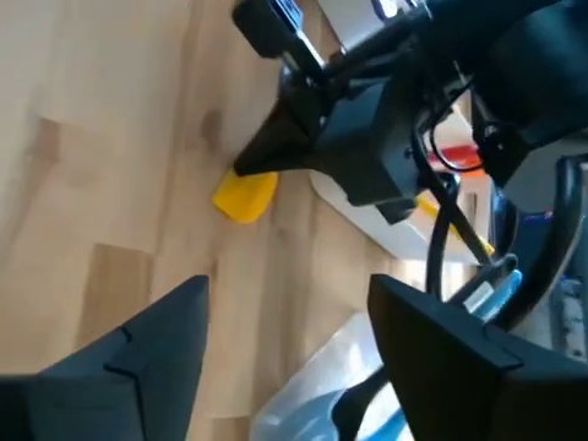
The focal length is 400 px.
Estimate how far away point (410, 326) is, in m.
0.083
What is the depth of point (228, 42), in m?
0.319
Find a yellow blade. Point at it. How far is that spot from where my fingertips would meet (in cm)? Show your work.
Where the fingertips would meet: pixel (296, 288), depth: about 10.9 cm
Yellow blade: pixel (245, 195), depth: about 30.5 cm
Forward = object depth - fingertip depth = 30.5 - 10.9 = 19.6 cm
Right of the fingertips: about -2.0 cm
Down from the fingertips: about -3.8 cm
Distance = sqrt(forward^2 + right^2 + down^2) = sqrt(19.6^2 + (-2.0)^2 + (-3.8)^2) = 20.1 cm
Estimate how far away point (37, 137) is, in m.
0.217
